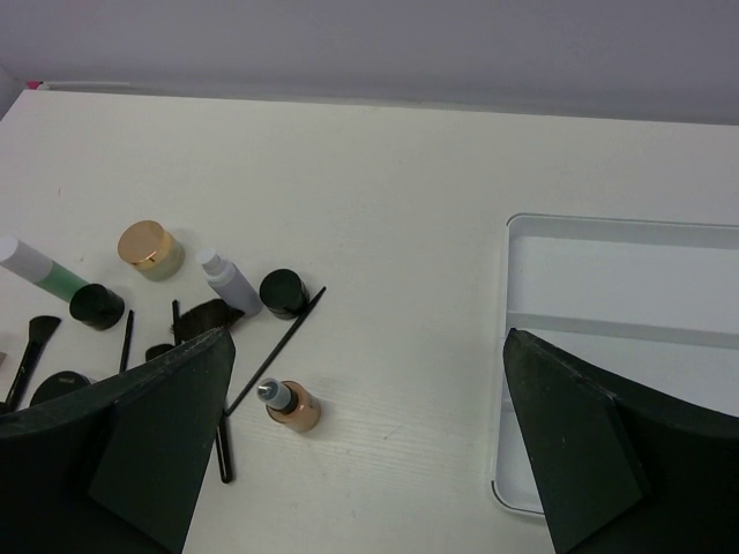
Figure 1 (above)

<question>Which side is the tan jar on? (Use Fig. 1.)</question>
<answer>left</answer>
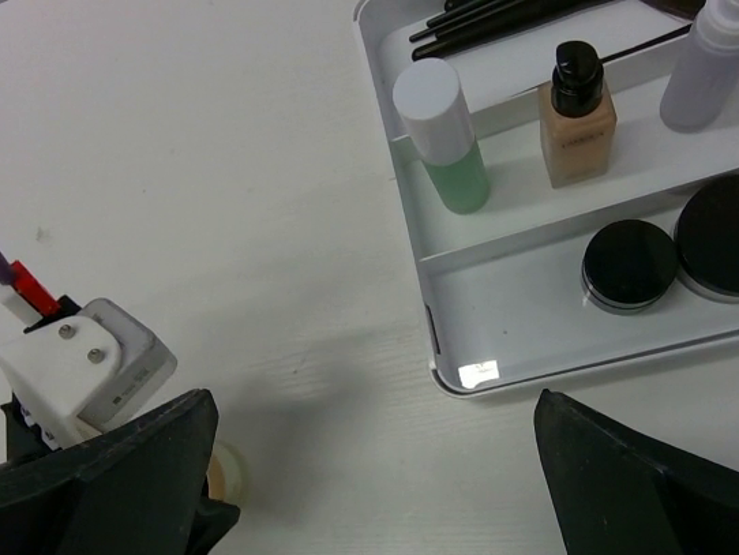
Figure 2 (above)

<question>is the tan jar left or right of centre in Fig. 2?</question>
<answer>left</answer>
